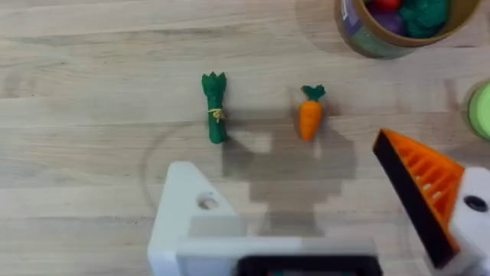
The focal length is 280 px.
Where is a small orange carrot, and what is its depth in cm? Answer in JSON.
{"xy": [310, 108], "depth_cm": 38.0}
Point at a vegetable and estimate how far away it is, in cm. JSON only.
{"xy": [213, 81], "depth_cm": 39.5}
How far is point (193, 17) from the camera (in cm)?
42.9
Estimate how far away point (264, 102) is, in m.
0.413
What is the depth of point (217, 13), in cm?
42.8
